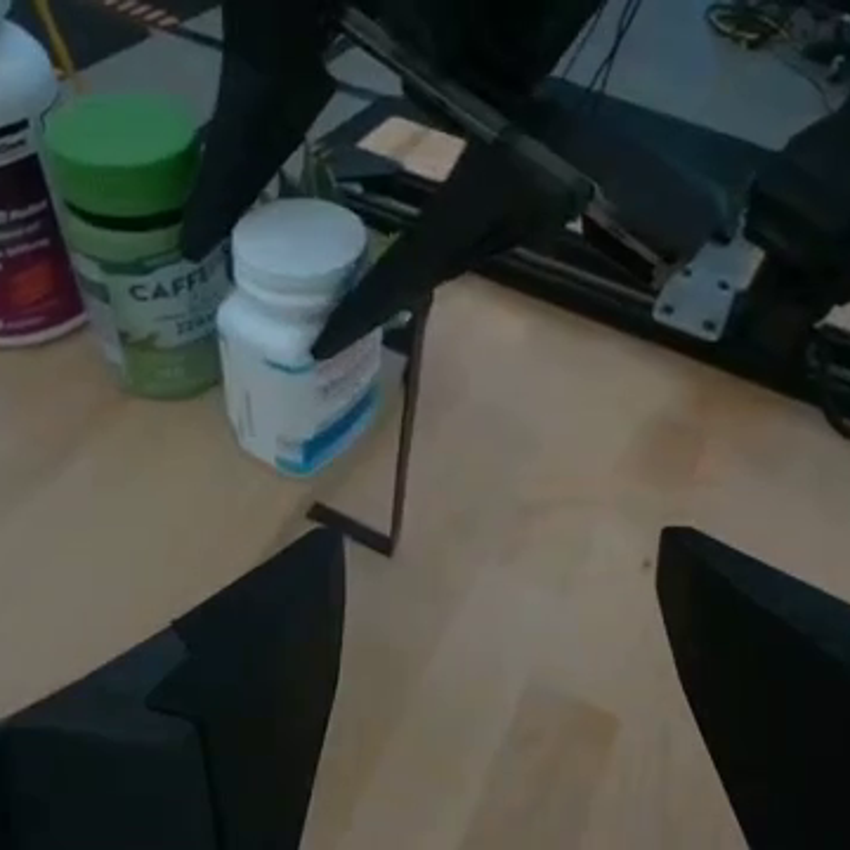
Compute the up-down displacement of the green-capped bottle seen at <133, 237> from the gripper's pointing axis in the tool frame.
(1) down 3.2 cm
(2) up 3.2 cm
(2) up 3.2 cm
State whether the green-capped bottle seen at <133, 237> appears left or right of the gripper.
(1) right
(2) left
(2) left
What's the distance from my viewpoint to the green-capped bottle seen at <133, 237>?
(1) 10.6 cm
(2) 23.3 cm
(2) 23.3 cm
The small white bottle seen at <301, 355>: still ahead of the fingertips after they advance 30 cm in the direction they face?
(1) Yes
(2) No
(2) No
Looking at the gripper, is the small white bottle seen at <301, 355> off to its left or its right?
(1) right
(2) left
(2) left
